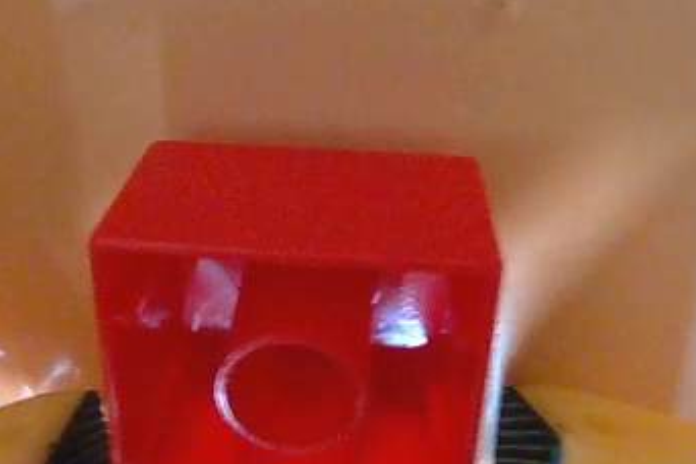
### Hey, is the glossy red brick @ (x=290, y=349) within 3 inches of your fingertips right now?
yes

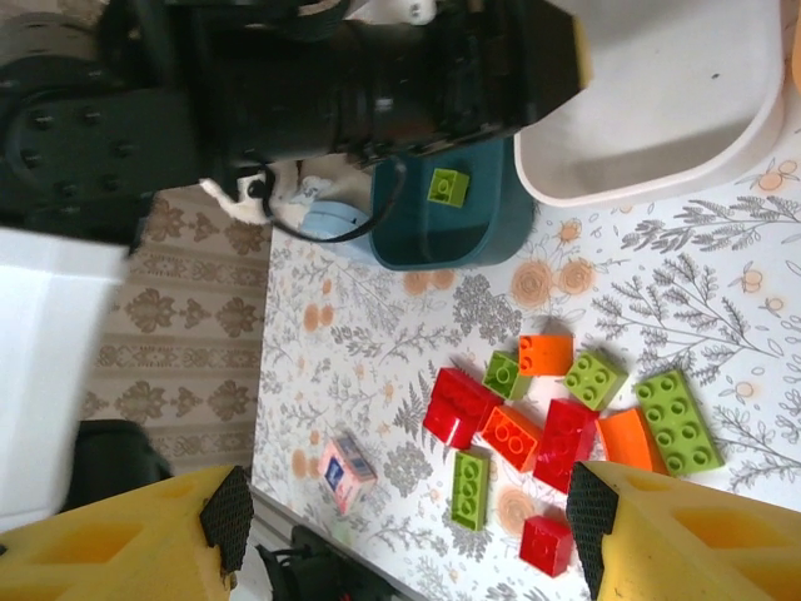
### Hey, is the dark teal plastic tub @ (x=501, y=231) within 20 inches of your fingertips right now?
yes

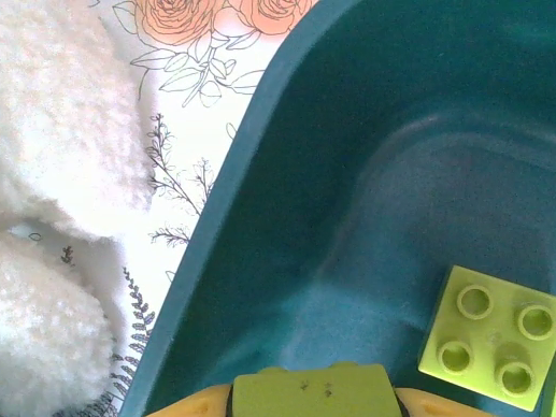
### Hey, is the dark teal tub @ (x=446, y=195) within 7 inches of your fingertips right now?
yes

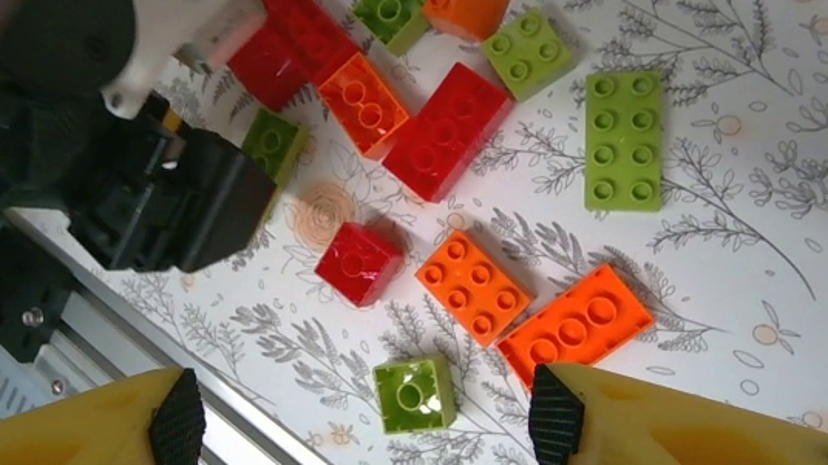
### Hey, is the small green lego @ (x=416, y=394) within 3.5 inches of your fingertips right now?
no

